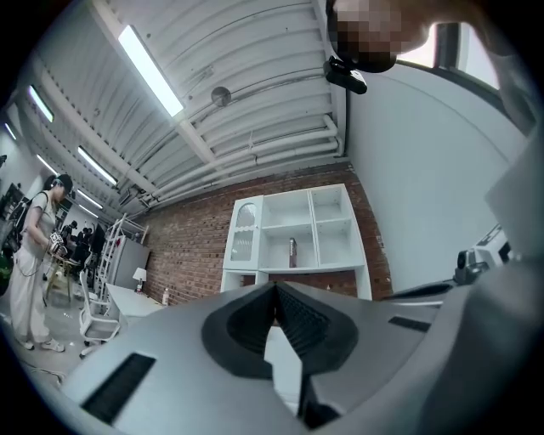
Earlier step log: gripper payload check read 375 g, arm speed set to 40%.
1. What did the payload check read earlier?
The payload check read 375 g.
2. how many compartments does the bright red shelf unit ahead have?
The shelf unit ahead is white, not bright red.
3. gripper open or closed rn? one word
Closed
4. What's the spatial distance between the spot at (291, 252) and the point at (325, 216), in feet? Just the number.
1.6
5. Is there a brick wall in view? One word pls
Yes
